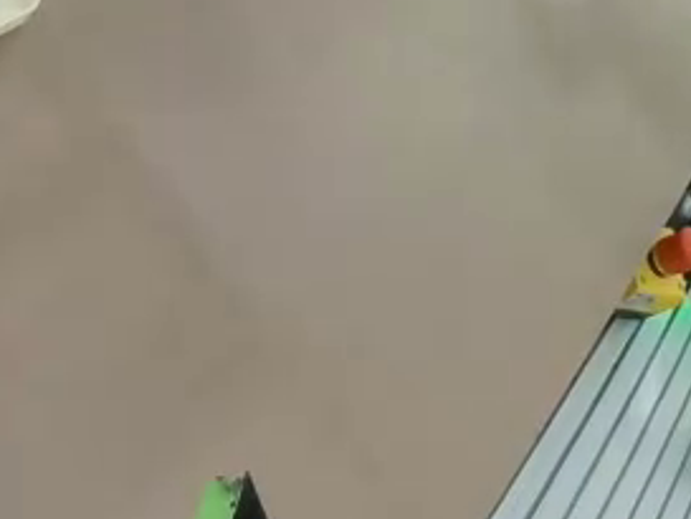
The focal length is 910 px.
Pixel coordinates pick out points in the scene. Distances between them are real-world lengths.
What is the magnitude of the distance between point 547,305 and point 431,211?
103 mm

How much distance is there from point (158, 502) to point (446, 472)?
166mm

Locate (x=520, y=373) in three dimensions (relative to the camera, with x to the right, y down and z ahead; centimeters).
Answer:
(10.3, 6.9, 53.4)

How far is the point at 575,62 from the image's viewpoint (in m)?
0.663

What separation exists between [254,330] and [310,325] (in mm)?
33

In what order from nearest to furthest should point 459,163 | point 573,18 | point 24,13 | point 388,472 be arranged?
point 24,13
point 388,472
point 459,163
point 573,18

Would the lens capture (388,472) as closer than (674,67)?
Yes

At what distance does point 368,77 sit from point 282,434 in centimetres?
21.9

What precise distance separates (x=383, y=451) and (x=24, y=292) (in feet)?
0.638

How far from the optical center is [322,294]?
467 millimetres

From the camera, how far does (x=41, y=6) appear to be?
416 millimetres

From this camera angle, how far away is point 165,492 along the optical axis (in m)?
0.387

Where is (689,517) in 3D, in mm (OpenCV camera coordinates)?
(303, 237, 760)

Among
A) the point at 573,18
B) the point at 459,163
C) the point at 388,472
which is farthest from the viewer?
the point at 573,18

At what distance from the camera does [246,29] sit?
0.486m

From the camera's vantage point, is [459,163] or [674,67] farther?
[674,67]

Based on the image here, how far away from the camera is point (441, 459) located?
47.9 centimetres

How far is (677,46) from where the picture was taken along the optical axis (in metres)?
0.769

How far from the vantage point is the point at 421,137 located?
54.2cm

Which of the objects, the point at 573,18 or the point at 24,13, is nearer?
the point at 24,13

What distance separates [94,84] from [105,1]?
0.156ft

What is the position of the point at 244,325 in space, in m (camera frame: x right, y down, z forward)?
(-0.049, 0.032, 0.436)

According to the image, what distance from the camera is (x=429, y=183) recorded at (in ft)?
1.753
